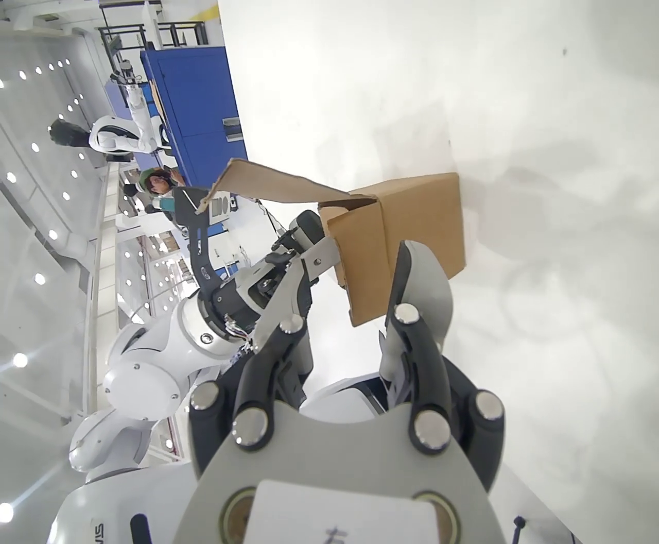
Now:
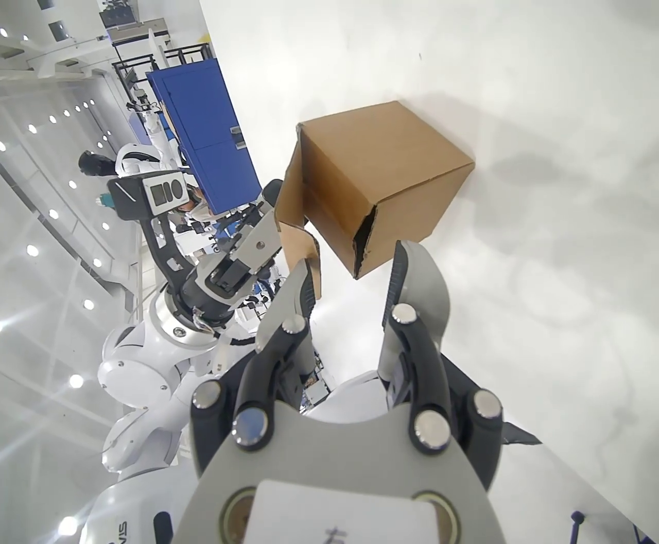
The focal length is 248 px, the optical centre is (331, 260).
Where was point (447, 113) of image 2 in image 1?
[465, 195]
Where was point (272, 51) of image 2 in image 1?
[298, 79]
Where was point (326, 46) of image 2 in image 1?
[360, 98]
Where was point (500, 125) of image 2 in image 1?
[509, 219]
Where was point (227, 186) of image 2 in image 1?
[212, 177]
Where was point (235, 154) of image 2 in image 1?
[224, 145]
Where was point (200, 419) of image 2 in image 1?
on the gripper
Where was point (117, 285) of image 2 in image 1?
[72, 260]
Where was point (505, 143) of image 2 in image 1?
[510, 233]
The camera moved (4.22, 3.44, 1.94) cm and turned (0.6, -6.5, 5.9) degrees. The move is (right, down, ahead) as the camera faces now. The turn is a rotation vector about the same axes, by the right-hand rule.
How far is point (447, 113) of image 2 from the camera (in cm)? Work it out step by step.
Match in image 1: (465, 195)
Lens distortion: small
With the camera's turn undone = (465, 195) rotated by (-0.6, 6.5, -5.9) degrees = (495, 177)
Shift in y = 177 − 113 = 64 px
Pixels from centre = 177 − 260 = -83 px
Depth = (focal length × move down − pixels from centre × move ahead) ÷ shift = (248 × 3.44 − (-83) × 1.94) ÷ 64 = (853.12 − (-161.02)) ÷ 64 = 1014.14 ÷ 64 = 15.8 cm
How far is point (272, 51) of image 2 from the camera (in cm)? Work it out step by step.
Match in image 1: (298, 79)
Lens distortion: too large to triangulate
Depth ≈ 29.1 cm
